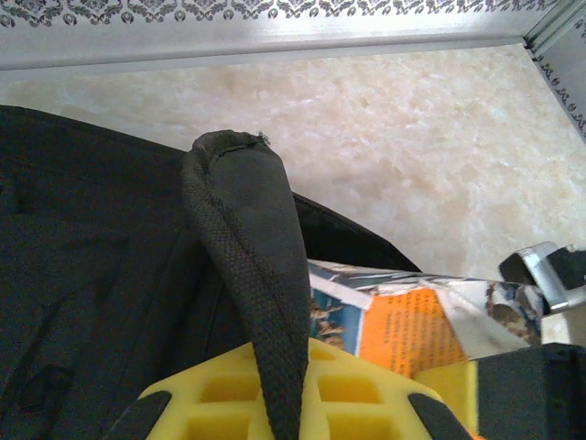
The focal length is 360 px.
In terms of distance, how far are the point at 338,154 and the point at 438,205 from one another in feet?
0.486

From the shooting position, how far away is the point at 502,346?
0.211 meters

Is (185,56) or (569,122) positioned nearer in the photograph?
(185,56)

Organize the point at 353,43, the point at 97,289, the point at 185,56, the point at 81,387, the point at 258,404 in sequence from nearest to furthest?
1. the point at 258,404
2. the point at 81,387
3. the point at 97,289
4. the point at 185,56
5. the point at 353,43

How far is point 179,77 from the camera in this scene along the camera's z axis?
45.1 cm

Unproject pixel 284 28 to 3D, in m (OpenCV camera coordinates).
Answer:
(-0.004, -0.268, 0.495)

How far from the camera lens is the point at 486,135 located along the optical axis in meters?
0.540

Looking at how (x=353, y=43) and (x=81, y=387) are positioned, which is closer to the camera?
(x=81, y=387)

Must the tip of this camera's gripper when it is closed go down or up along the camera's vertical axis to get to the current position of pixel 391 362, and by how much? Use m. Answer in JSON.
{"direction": "down", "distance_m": 0.051}

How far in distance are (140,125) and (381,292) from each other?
334 mm

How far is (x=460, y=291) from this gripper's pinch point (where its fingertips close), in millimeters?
170

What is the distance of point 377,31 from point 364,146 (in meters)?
0.211

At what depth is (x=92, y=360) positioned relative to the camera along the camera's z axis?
26.2 cm

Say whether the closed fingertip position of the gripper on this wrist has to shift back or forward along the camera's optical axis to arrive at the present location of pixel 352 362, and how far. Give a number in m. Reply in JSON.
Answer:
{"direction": "back", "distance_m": 0.018}

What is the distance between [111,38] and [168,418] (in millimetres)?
488

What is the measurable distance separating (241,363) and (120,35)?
0.476 meters

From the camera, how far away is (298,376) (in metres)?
0.069

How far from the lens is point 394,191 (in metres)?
0.464

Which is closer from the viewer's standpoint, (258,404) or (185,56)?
(258,404)

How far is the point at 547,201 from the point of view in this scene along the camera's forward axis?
1.708ft

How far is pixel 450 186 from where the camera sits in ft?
1.601

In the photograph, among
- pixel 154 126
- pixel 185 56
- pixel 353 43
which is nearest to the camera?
pixel 154 126

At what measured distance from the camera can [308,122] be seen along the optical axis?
0.472 m

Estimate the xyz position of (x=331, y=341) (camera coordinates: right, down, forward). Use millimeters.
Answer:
(29, 75, 229)

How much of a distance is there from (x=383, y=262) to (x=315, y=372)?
0.787 feet

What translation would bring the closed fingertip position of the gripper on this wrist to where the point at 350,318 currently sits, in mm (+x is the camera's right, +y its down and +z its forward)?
(40, 27, 138)

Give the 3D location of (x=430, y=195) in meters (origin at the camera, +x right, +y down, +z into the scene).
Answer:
(0.190, -0.036, 0.475)
